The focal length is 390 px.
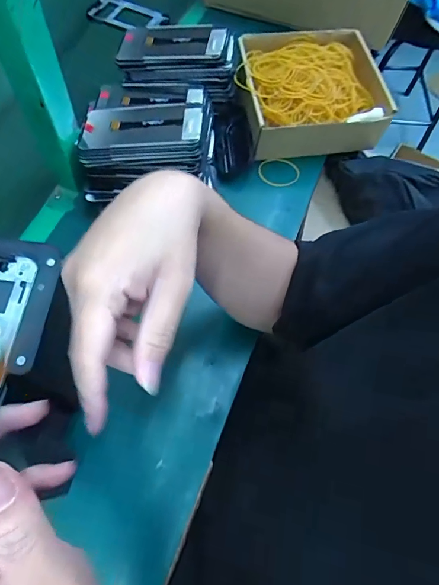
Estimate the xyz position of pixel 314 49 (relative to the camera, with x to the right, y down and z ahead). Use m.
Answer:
(0.139, -0.368, 0.587)

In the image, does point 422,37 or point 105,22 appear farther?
point 422,37

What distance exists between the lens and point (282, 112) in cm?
54.8

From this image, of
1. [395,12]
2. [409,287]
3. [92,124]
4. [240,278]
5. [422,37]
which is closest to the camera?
[409,287]

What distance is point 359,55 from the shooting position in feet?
1.984

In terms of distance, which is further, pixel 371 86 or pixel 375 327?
pixel 371 86

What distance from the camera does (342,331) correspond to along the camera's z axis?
1.090 feet

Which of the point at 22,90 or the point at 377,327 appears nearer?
the point at 377,327

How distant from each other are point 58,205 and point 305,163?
0.374 metres

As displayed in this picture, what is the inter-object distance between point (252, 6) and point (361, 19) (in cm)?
19.4

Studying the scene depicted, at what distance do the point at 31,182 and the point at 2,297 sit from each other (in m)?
0.715

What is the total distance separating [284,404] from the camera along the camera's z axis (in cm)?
47.4

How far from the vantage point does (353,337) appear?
0.320 metres

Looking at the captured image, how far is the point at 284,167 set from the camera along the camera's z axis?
58.6 cm

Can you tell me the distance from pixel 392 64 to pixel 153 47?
1.513 meters

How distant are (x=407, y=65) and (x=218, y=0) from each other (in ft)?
4.455

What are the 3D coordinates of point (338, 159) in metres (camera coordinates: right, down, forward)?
(0.176, -0.205, 0.607)

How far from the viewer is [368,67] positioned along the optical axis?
1.967ft

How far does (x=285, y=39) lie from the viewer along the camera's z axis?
1.936 ft

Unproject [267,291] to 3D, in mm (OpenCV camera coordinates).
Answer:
(40, -3, 360)

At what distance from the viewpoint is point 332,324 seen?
345 mm

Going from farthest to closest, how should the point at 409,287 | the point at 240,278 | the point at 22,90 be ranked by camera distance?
1. the point at 22,90
2. the point at 240,278
3. the point at 409,287

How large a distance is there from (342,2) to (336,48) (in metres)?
0.146
